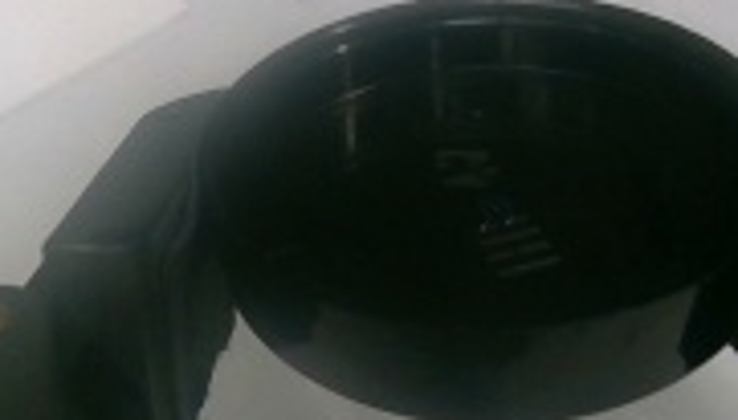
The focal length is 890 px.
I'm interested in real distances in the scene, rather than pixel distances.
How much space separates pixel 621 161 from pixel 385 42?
1.08 inches

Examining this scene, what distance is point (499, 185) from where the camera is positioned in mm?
89

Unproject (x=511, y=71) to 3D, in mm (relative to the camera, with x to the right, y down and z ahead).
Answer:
(15, -15, 92)

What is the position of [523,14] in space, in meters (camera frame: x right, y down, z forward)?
(0.016, -0.021, 0.091)

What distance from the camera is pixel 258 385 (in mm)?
145

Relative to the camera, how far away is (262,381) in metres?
0.145

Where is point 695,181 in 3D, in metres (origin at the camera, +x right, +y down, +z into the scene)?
(0.032, -0.003, 0.085)

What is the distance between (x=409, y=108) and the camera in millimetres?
93

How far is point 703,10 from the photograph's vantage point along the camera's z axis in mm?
205

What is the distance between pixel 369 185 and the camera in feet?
0.295

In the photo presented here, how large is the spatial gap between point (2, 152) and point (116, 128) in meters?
0.020

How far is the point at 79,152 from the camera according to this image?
163 mm

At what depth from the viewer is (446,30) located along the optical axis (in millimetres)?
93

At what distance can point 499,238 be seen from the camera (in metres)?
0.086

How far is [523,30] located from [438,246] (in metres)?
0.025
